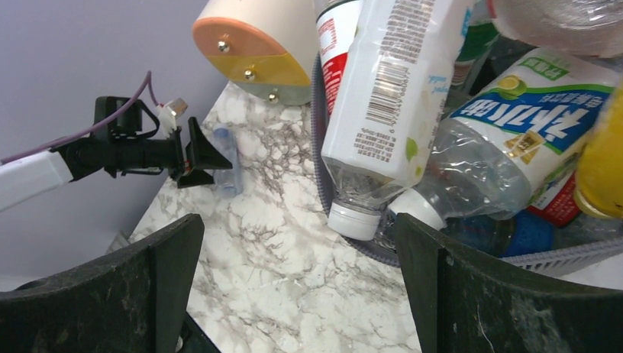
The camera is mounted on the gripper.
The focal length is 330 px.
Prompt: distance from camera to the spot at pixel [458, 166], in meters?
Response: Estimated at 0.185m.

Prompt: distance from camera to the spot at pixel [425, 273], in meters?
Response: Estimated at 0.108m.

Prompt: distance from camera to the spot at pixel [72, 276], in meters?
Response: Estimated at 0.080m.

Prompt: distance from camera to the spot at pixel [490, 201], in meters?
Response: Estimated at 0.182m.

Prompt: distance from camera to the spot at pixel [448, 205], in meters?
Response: Estimated at 0.193m.

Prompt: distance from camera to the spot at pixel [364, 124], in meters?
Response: Estimated at 0.176m.

